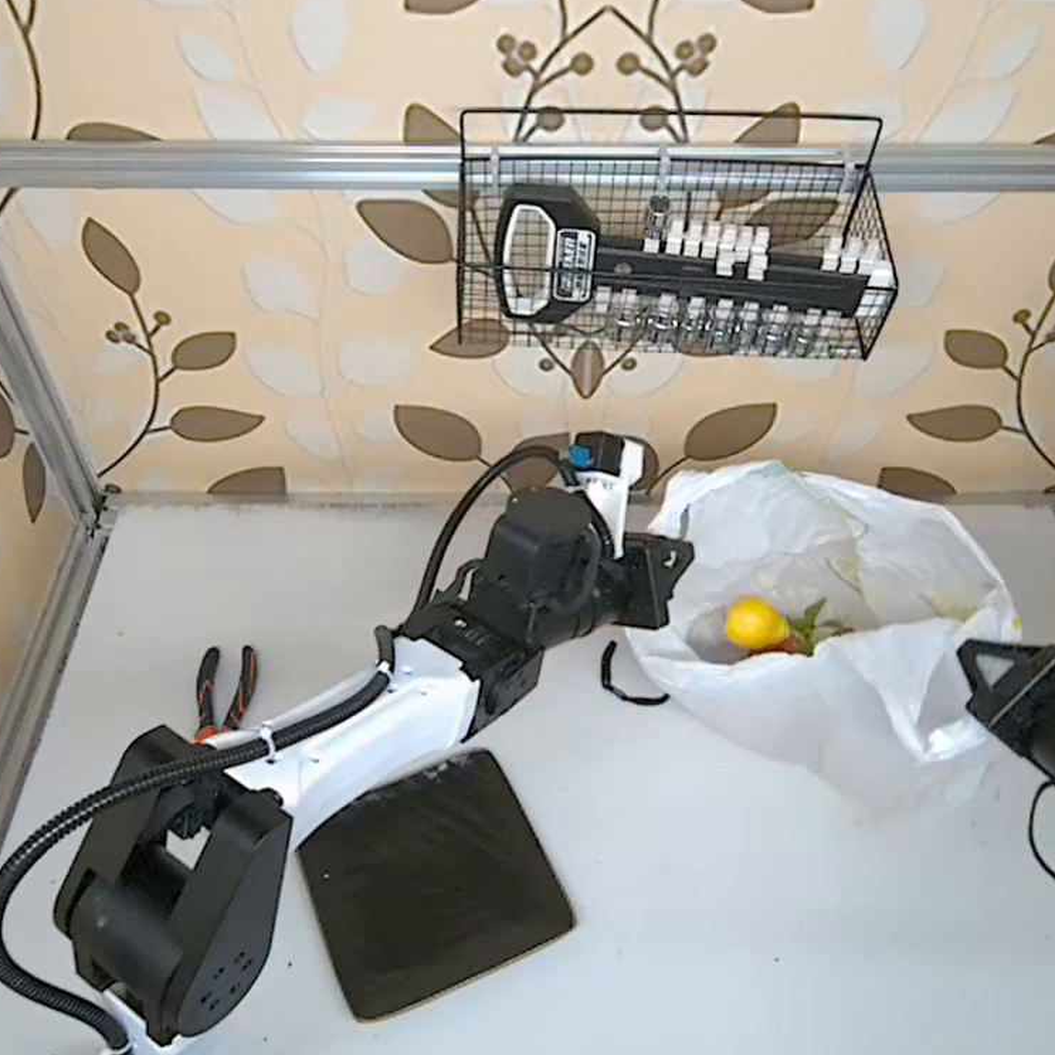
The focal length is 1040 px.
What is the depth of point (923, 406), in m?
1.173
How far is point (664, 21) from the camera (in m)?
0.857
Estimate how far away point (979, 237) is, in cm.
99.5
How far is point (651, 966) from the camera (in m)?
0.884
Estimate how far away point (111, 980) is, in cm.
50.8
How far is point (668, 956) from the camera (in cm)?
89.1
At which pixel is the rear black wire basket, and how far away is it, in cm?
(784, 258), 83.7 cm
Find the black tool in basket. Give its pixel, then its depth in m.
(553, 265), 0.867 m
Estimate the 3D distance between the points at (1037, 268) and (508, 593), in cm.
70.4
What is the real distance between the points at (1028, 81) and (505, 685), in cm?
70.5
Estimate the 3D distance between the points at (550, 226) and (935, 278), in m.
0.440
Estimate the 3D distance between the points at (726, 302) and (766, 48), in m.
0.212
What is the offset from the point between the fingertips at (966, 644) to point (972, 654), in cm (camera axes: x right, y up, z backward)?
-0.3, -0.6, 1.6
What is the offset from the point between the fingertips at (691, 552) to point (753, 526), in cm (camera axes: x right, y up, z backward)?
6.4, 2.5, -5.7
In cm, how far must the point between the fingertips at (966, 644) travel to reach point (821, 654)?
12.4
